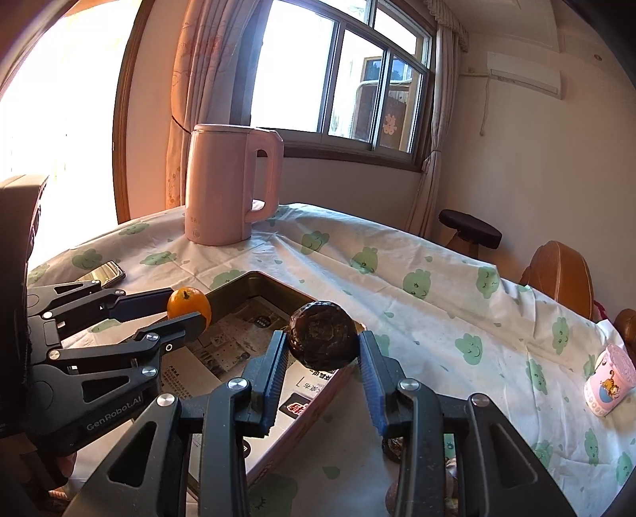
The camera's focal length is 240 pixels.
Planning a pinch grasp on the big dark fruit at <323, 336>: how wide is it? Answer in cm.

About 3.3 cm.

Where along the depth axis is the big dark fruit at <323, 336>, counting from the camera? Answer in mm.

About 109 mm.

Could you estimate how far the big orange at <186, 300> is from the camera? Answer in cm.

About 15.0 cm.

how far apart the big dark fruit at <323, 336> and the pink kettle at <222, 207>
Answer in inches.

About 14.0 in.

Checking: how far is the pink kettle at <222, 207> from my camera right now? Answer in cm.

About 38.7 cm.

